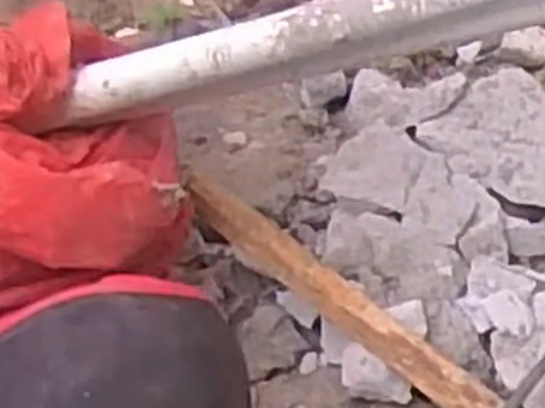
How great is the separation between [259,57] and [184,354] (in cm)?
25.1

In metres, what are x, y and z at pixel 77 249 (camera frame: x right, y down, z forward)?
(-0.110, 0.025, 0.599)

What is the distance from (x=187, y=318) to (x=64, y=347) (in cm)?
5.4

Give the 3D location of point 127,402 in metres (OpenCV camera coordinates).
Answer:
(-0.055, 0.076, 0.412)

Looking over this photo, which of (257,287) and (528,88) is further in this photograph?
(528,88)

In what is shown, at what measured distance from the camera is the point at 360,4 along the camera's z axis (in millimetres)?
613

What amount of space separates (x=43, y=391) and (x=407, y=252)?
1.426 ft

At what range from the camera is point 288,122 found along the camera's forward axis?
0.920m

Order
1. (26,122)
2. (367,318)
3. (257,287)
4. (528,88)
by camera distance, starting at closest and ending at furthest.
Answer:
1. (26,122)
2. (367,318)
3. (257,287)
4. (528,88)

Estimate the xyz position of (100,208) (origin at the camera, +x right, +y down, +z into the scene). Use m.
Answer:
(-0.099, 0.001, 0.603)

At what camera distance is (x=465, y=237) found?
80.9 cm

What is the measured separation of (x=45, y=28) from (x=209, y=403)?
28.9cm

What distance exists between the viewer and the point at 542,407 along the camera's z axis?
0.722 metres

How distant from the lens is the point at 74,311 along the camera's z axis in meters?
0.432

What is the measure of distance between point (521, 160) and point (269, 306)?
0.806ft

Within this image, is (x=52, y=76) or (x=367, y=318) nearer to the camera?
(x=52, y=76)

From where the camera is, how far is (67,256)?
0.597 meters

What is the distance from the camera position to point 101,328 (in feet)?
1.399

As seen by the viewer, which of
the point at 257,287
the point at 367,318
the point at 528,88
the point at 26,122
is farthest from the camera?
the point at 528,88

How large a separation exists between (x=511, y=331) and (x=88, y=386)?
41.2 centimetres

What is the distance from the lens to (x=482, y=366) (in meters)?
0.766

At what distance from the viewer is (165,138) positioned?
0.700 meters
